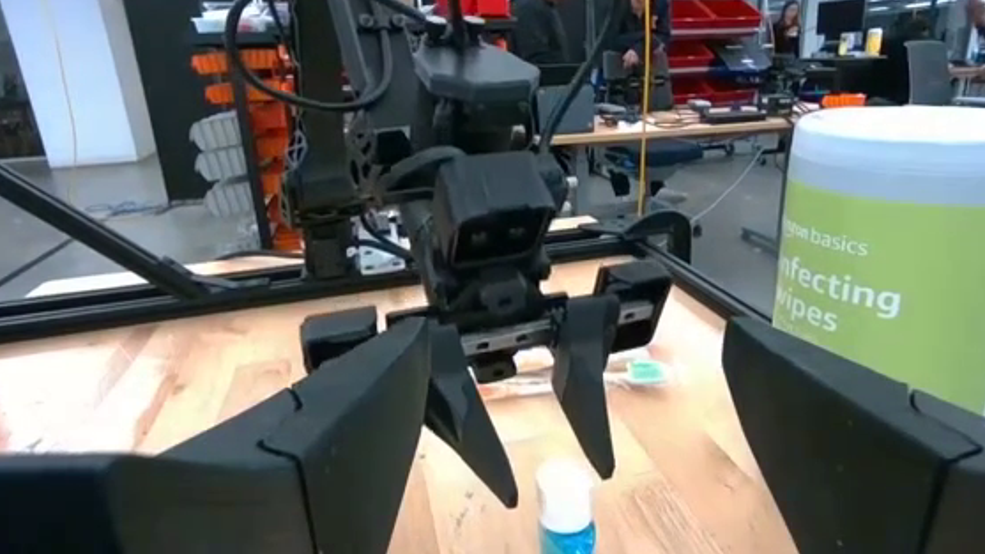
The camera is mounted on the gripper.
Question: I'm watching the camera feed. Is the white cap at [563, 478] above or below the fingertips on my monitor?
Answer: below

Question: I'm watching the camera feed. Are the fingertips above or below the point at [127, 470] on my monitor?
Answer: above

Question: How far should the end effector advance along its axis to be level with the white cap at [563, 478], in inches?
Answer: 3.3 inches

